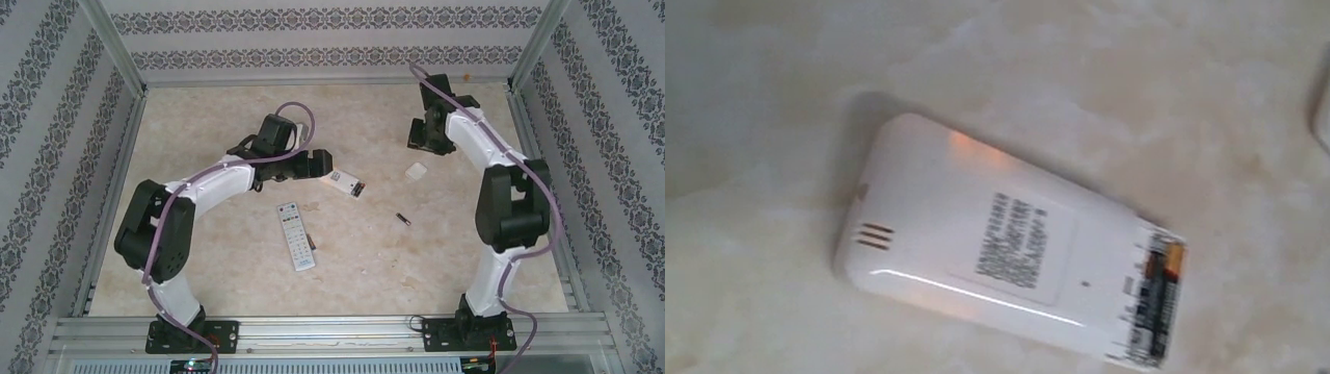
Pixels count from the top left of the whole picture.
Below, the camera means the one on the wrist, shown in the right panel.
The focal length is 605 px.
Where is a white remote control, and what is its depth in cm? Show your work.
Pixel: (982, 235)
Opposite edges: (996, 326), (1047, 173)
Span in pixels = √((1047 − 996)² + (326 − 173)²) = 161 px
Actual span ≈ 5.2 cm
Distance from the camera = focal length × actual span ÷ span in pixels = 605 × 5.2 ÷ 161 = 19.5 cm
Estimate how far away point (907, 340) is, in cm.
18.4
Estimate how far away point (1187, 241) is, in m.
0.25
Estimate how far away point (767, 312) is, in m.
0.16
